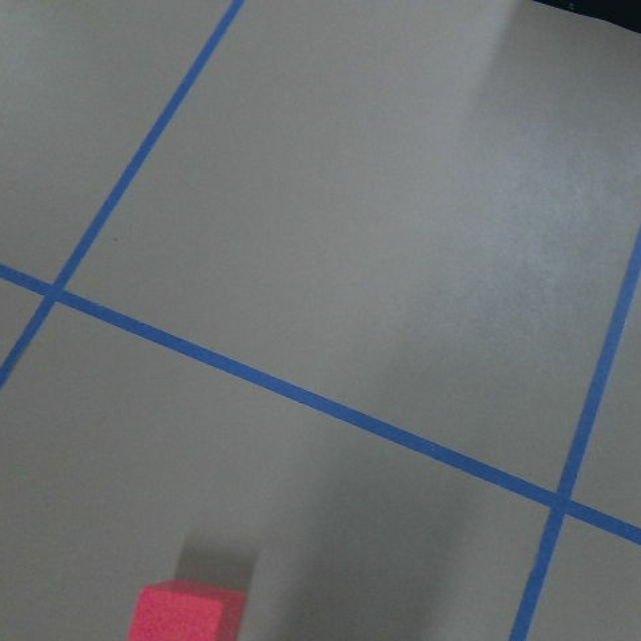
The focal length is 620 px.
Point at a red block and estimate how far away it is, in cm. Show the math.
Location: (175, 610)
Endpoints: (135, 610), (242, 610)
Span in the image = 242 - 135 = 107 px
True span ≈ 6.3 cm
Depth = focal length · true span / span in the image = 620 · 6.3 / 107 = 36.5 cm
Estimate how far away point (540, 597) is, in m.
0.40
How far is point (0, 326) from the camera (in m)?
0.46
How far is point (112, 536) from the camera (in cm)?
41.3
